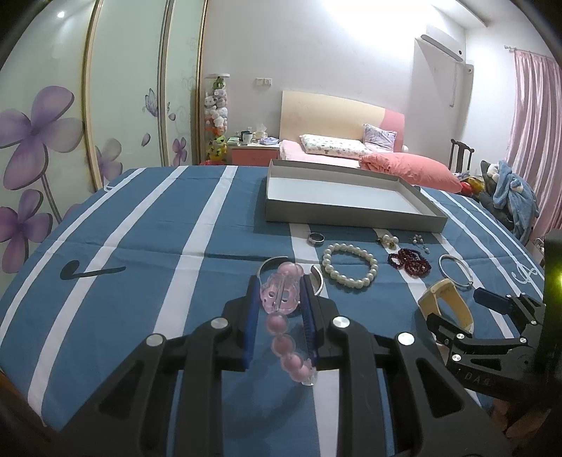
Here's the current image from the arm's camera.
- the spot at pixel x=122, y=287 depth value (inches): 7
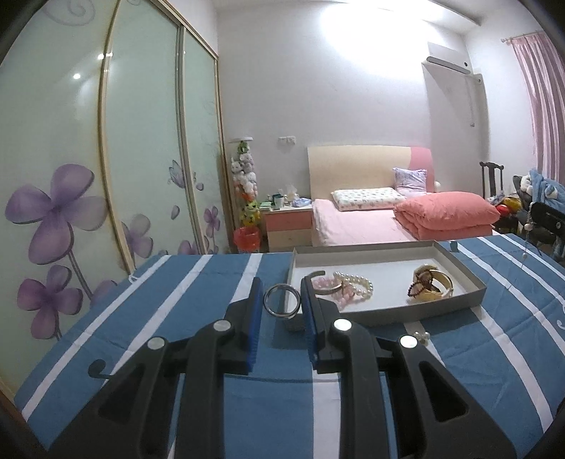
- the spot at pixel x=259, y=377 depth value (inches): 8
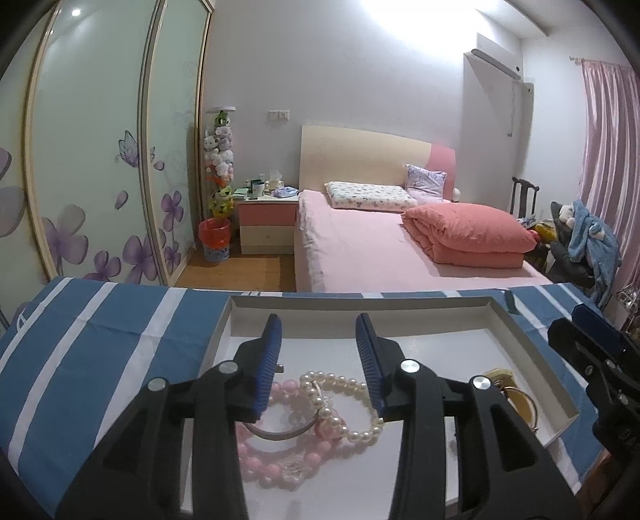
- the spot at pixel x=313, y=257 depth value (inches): 43
